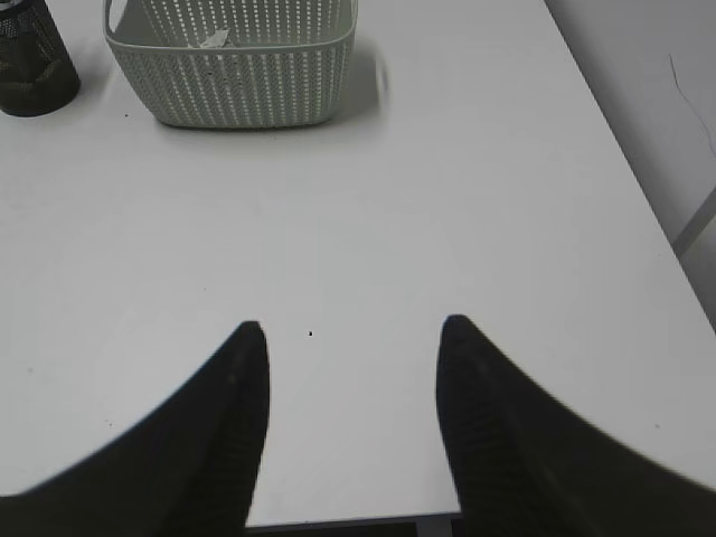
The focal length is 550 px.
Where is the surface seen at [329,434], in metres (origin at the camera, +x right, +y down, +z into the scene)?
(-0.019, 0.111, 0.328)

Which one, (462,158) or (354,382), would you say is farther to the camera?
(462,158)

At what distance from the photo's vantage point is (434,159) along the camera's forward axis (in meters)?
0.473

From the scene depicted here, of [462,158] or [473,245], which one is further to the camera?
[462,158]

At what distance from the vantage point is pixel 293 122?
490mm

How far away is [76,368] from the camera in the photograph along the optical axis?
1.165 ft

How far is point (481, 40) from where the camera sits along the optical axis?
22.88 inches

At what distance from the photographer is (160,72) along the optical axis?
43.8 cm

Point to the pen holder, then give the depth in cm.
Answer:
(28, 57), 47.8 cm

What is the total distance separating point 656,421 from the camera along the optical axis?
33.4 cm

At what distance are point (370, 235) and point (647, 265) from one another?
0.203m

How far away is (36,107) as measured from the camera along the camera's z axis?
19.81 inches

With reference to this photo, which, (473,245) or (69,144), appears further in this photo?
(69,144)

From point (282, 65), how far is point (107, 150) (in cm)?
17.6

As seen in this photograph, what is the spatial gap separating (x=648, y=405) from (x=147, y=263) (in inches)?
13.81

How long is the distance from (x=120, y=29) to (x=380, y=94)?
23.3cm

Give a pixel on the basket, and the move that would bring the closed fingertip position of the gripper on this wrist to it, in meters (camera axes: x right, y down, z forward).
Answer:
(236, 62), offset (-0.096, -0.171, 0.308)

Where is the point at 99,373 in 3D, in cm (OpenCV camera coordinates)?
(-16.7, 8.0, 35.3)

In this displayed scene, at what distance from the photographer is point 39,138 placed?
0.490 m
